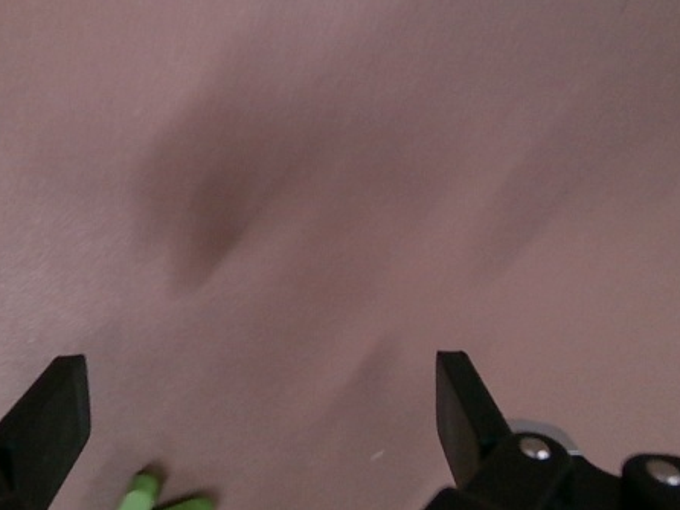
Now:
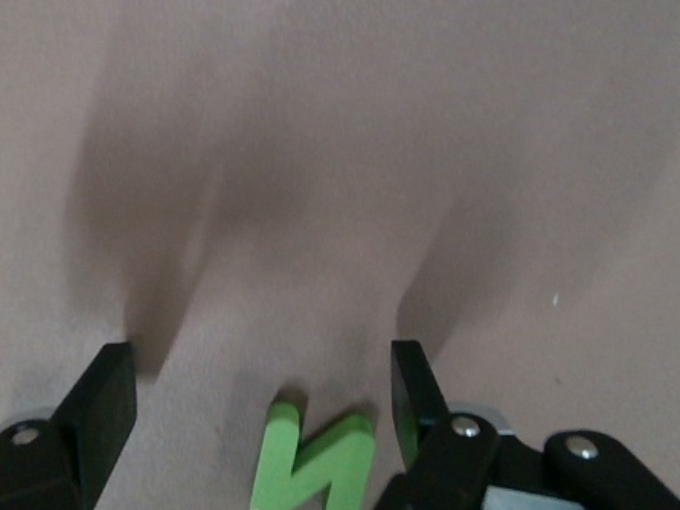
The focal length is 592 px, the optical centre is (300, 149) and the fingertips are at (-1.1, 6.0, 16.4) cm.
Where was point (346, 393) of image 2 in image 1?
[199, 479]
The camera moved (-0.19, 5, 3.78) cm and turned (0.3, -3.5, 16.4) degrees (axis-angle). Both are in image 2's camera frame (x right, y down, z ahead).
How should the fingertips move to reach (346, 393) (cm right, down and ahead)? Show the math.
In image 1: (199, 479)
Lens distortion: small
Without the rotation = (199, 479) rotated by (-0.3, 3.5, -16.4) degrees = (332, 492)
Disparity in y = 492 - 393 = 99 px
Pixels from centre = 492 - 149 = 343 px
Depth = (focal length * move down - pixels from centre * move ahead) / disparity = (592 * 5 - 343 * 3.78) / 99 = (2960 - 1296.54) / 99 = 1663.46 / 99 = 16.8 cm
Right of the camera = (x - centre x) * depth / focal length = (346 - 300) * 16.8 / 592 = 1.3 cm
Down from the camera = (y - centre y) * depth / focal length = (393 - 149) * 16.8 / 592 = 6.9 cm
Offset = (right, down, depth) - fingertips = (1.3, 6.9, 16.8) - (-1.1, 6.0, 16.4) = (2.4, 0.9, 0.4) cm
Would closing now pinch that exact spot? maybe
